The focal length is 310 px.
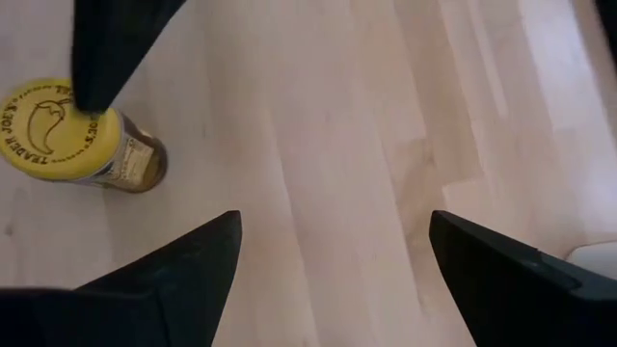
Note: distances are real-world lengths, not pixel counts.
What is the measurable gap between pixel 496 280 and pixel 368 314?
0.687 feet

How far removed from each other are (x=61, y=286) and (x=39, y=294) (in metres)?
0.256

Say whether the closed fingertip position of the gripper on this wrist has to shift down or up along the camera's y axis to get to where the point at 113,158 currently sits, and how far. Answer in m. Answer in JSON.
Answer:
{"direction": "up", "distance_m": 0.027}

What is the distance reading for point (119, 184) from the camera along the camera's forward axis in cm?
19.3

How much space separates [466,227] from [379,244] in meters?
0.191

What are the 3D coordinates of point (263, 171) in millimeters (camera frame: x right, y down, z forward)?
(-37, -3, 265)

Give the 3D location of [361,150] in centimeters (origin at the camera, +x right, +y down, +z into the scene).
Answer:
(4.8, -2.2, 28.2)

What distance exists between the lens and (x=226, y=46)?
273 millimetres

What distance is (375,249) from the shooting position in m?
0.274

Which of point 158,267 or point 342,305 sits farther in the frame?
point 342,305

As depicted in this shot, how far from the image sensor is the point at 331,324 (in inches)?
10.25

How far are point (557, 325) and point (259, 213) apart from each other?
0.218m

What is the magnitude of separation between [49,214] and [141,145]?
0.366 feet

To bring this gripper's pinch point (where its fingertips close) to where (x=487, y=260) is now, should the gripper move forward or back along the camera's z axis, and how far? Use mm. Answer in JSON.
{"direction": "back", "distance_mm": 28}

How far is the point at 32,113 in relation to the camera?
139 mm

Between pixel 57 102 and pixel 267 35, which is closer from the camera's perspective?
pixel 57 102

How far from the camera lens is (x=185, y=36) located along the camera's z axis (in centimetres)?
26.8

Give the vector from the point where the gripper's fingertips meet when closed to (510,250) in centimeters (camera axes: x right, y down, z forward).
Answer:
(3.8, 0.0, -3.4)

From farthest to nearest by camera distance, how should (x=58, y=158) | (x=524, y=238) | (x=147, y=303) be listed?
(x=524, y=238)
(x=58, y=158)
(x=147, y=303)

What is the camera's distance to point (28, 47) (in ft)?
0.805

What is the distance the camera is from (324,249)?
0.874 ft

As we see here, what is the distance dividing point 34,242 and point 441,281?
0.330 m

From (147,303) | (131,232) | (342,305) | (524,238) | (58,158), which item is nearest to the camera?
(147,303)

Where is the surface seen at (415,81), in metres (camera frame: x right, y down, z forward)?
(0.104, -0.090, 0.300)

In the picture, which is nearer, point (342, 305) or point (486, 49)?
point (342, 305)

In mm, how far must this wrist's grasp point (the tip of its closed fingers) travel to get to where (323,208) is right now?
162

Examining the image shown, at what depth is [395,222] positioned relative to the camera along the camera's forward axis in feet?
0.919
